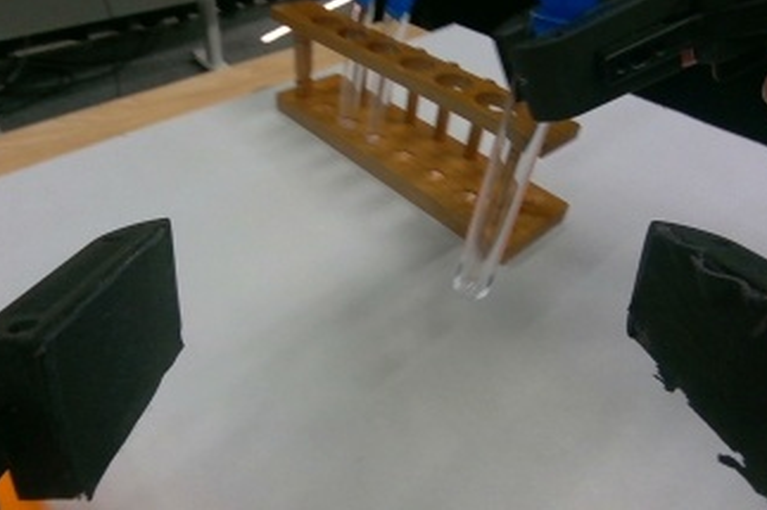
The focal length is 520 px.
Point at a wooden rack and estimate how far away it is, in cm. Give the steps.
Position in the image: (430, 164)
Edges: (352, 158), (404, 46)
Size in the image = √((404 − 352)² + (158 − 46)²) = 123 px
Physical size ≈ 8.9 cm
Distance from the camera = focal length × physical size / size in the image = 520 × 8.9 / 123 = 37.6 cm
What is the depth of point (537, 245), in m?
0.33
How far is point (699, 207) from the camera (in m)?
0.36
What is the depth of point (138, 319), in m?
0.08
